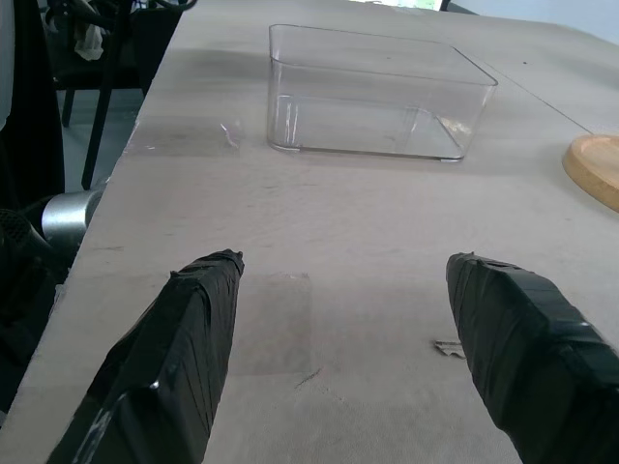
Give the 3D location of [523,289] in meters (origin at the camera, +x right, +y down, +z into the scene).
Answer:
(0.042, 0.011, 0.071)

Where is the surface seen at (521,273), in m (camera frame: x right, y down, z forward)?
(0.044, 0.008, 0.076)

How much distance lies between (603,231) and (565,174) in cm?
6.5

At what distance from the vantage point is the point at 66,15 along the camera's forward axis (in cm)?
107.4

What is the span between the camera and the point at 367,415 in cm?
12.1

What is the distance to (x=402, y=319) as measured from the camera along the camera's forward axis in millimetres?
152

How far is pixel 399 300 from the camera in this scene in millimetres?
159

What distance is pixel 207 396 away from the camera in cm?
7.2

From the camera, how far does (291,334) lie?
0.14m

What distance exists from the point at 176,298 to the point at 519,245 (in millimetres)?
187

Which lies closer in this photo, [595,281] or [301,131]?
[595,281]

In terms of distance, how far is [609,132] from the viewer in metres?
0.34

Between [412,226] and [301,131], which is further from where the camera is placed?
[301,131]

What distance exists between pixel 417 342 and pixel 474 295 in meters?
0.07

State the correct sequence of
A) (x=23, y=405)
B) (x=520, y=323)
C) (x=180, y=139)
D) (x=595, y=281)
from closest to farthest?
1. (x=520, y=323)
2. (x=23, y=405)
3. (x=595, y=281)
4. (x=180, y=139)

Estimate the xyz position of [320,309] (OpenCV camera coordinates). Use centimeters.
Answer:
(0.6, 3.1, 15.1)

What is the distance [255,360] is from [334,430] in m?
0.04

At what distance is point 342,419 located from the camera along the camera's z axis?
0.390ft

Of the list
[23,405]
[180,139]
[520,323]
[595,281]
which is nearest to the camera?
[520,323]

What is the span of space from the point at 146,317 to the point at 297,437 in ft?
0.23

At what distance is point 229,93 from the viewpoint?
0.991 feet

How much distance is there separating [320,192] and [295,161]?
0.03 meters
